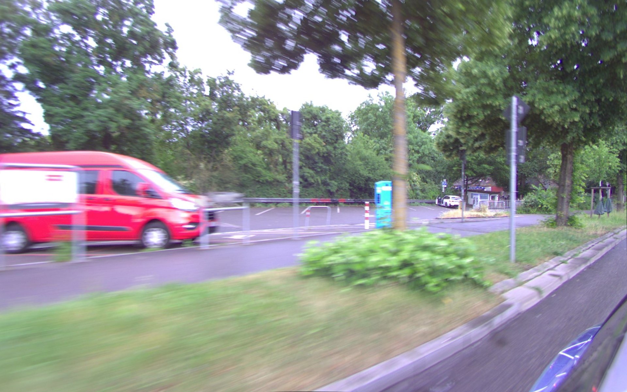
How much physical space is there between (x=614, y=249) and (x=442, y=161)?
140ft

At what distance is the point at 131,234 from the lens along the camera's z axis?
732 centimetres

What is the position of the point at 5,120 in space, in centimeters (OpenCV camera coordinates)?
(-1591, -365, 1698)

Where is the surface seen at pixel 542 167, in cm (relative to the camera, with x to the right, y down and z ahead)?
(3452, -357, 4807)

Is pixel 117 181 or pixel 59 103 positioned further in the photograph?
pixel 59 103

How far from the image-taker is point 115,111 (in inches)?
643

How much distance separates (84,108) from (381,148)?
88.4ft

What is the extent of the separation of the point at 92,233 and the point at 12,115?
15.9 metres

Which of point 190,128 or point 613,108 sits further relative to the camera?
point 190,128

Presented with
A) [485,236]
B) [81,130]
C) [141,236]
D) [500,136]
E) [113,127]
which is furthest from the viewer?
[81,130]

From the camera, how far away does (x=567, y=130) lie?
449 inches

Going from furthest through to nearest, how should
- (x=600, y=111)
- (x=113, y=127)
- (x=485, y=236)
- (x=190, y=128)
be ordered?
(x=190, y=128)
(x=113, y=127)
(x=600, y=111)
(x=485, y=236)

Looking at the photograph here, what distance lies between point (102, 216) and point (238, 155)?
1878 cm

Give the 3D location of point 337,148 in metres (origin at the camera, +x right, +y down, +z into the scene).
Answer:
(2.53, -3.68, 28.63)

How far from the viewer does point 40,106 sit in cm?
1674

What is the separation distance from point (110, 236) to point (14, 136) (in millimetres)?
17301

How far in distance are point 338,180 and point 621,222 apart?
20058mm

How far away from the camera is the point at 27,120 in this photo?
19.7 m

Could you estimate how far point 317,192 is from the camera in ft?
96.2

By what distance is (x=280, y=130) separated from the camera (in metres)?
27.4

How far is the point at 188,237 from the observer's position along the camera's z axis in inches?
293

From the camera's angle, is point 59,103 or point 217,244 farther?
point 59,103

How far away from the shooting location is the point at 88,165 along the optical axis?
298 inches
